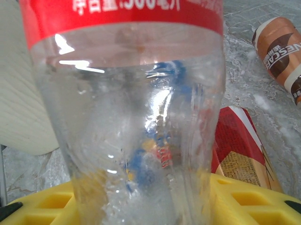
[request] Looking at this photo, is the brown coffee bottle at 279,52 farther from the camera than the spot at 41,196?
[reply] yes
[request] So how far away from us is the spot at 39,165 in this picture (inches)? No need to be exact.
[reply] about 16 in
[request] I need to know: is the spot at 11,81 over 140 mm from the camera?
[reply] yes
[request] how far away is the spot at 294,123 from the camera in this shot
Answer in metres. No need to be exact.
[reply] about 0.24 m
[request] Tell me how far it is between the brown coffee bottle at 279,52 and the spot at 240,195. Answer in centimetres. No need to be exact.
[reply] about 26 cm
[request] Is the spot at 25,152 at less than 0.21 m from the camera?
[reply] no
